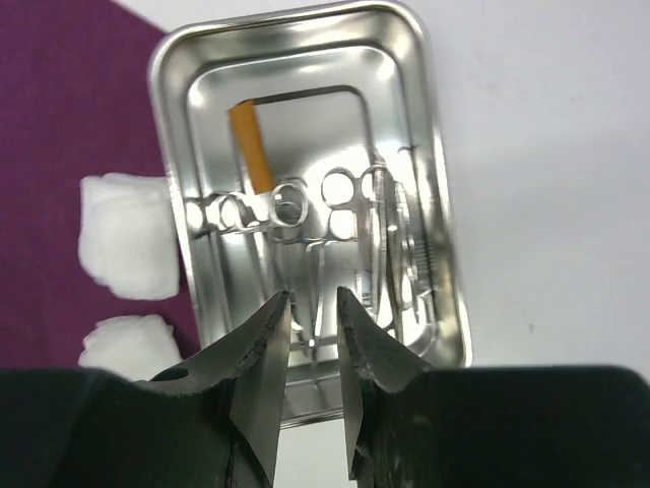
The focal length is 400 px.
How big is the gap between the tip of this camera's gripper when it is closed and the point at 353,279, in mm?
134

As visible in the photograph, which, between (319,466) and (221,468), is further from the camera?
(319,466)

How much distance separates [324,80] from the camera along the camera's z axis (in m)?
0.27

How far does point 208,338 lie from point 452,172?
0.635 ft

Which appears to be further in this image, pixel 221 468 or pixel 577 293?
pixel 577 293

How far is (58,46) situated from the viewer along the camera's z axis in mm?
259

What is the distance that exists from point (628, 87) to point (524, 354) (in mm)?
202

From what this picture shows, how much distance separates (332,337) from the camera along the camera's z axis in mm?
284

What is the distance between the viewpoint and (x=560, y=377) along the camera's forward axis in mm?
33

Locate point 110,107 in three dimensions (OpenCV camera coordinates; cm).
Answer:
(-14.4, -9.3, 26.4)

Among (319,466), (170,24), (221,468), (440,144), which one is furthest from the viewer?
(319,466)

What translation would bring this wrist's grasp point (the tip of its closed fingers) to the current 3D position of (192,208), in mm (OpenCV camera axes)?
(-76, -42, 94)

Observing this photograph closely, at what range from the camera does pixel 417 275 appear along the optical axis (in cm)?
28.0

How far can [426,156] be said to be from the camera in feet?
0.84

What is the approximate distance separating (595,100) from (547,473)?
0.33 metres

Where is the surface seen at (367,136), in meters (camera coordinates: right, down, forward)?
(0.027, -0.075, 0.273)

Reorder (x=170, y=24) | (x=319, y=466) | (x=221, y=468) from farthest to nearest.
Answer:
(x=319, y=466)
(x=170, y=24)
(x=221, y=468)

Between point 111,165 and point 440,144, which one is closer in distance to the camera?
point 440,144

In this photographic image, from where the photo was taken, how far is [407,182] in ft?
0.90

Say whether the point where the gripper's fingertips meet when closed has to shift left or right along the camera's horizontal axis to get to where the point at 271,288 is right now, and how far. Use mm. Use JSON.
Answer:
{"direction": "left", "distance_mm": 33}

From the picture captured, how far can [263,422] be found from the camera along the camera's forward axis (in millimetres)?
97

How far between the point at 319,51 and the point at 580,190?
0.21 metres

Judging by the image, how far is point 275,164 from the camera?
27.2cm

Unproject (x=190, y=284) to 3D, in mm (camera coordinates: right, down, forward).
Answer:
(-79, 21, 231)

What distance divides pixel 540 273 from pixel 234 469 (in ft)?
0.91

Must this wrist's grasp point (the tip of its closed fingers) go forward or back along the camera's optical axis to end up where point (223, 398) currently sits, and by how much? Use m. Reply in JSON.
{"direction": "back", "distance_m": 0.086}

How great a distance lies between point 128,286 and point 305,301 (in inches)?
4.66
